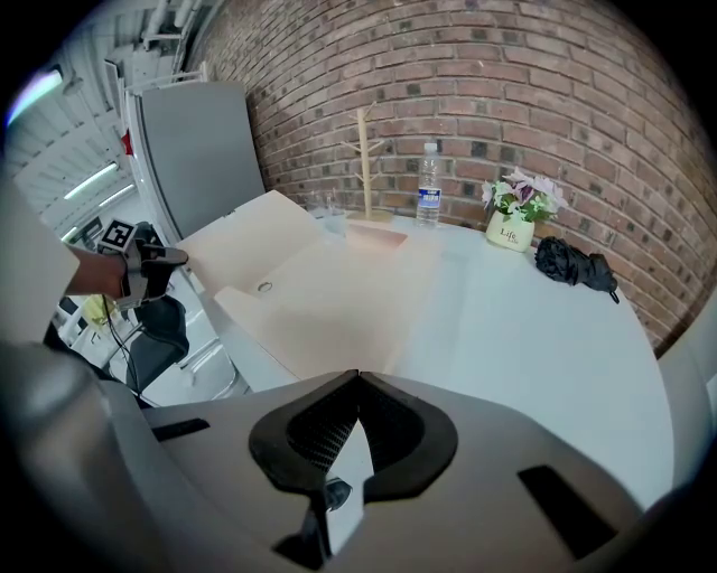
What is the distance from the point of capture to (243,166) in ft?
2.10

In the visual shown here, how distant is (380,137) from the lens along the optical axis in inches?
17.17

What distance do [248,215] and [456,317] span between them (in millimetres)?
518

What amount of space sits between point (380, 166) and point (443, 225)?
11.52 inches

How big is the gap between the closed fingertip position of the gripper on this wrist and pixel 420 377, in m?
0.10

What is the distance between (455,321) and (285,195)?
3.262 ft

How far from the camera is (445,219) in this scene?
495mm

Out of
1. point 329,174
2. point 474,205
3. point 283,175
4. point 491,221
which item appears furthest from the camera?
point 283,175

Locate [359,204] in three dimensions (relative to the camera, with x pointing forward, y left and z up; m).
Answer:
(0.641, -0.007, 0.339)

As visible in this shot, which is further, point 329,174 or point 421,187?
point 329,174

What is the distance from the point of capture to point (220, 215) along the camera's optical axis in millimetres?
641

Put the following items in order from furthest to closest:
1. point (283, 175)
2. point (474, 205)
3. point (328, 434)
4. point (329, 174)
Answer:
point (283, 175)
point (329, 174)
point (474, 205)
point (328, 434)

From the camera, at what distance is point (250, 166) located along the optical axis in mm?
669

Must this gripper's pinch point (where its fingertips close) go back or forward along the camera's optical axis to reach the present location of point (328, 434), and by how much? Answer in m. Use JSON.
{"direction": "back", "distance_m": 0.034}

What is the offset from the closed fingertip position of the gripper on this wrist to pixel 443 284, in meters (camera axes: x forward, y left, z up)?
(0.164, -0.154, 0.058)

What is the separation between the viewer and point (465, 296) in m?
0.24

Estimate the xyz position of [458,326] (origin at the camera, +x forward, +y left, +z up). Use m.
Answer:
(0.204, -0.136, -0.052)

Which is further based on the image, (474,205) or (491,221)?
(474,205)

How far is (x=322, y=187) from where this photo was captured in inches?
26.79

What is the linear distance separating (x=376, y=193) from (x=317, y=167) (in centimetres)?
30.2

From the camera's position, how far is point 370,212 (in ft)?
1.76

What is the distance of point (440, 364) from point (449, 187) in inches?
19.80

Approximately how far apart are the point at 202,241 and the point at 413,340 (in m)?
0.49

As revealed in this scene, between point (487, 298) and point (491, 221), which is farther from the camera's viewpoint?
point (491, 221)

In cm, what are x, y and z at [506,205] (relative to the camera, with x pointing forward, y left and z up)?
(29.2, -34.8, 19.2)

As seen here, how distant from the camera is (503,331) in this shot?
0.604 ft

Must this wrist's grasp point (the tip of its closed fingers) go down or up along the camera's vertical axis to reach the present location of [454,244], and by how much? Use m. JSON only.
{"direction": "up", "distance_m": 0.160}
